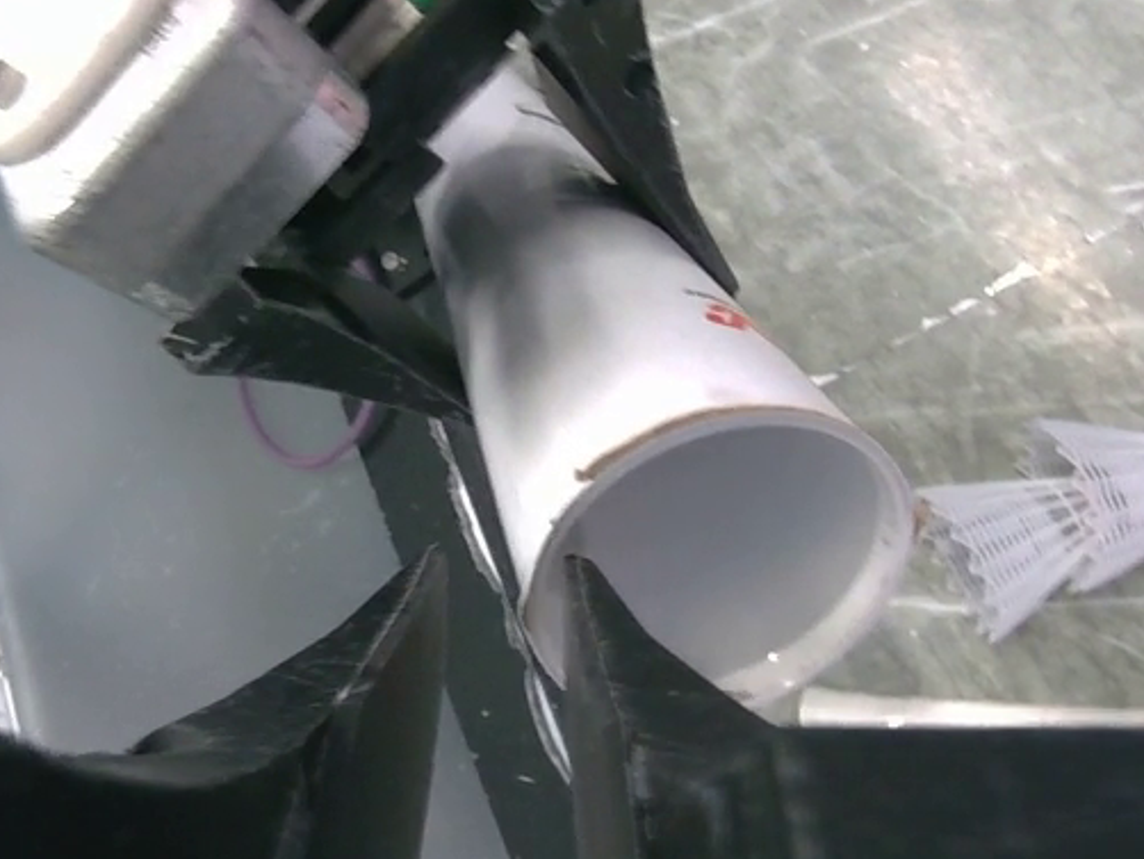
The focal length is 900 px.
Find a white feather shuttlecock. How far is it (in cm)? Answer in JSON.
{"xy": [1008, 538], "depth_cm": 35.3}
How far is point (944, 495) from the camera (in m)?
0.366
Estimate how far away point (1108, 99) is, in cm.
34.5
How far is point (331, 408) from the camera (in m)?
0.527
